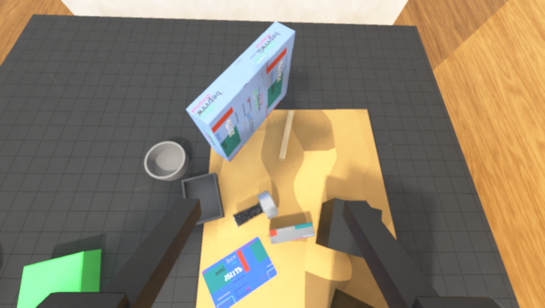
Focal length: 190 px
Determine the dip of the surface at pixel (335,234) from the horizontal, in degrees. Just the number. 0
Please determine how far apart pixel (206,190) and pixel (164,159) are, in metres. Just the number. 0.086
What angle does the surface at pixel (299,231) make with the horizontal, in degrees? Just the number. 0
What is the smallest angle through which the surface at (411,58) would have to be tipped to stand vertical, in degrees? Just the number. 90
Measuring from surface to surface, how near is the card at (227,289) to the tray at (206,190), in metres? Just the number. 0.047
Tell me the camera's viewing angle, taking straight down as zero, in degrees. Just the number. 20
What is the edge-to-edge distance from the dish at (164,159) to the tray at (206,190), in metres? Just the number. 0.011
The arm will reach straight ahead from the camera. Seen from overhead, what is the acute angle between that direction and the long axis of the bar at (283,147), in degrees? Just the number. 7
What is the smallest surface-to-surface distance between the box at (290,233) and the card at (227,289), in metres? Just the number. 0.011
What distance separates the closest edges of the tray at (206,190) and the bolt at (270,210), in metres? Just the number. 0.015
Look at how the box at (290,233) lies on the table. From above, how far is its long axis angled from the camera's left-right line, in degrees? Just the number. 10
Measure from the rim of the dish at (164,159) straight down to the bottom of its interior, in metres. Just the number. 0.018
